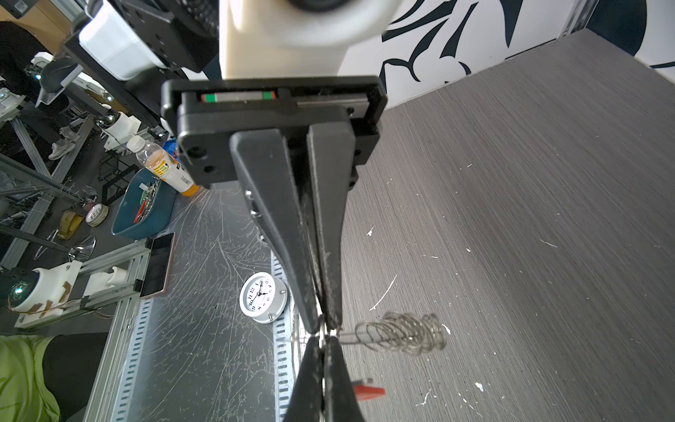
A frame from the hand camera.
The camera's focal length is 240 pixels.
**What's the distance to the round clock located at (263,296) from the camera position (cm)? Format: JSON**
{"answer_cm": 45.8}

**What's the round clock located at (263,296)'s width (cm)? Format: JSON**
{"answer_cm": 9.4}

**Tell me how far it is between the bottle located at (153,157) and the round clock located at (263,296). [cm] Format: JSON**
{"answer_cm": 47.9}

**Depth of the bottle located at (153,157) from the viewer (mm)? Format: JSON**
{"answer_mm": 631}

